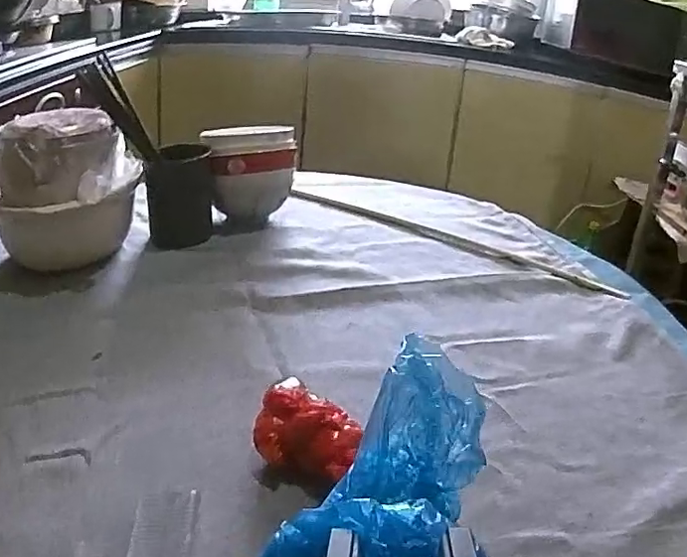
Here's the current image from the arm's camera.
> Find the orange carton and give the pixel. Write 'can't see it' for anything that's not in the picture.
can't see it
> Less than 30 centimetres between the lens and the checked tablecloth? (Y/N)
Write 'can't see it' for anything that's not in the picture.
can't see it
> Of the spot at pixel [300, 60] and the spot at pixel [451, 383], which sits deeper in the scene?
The spot at pixel [300, 60]
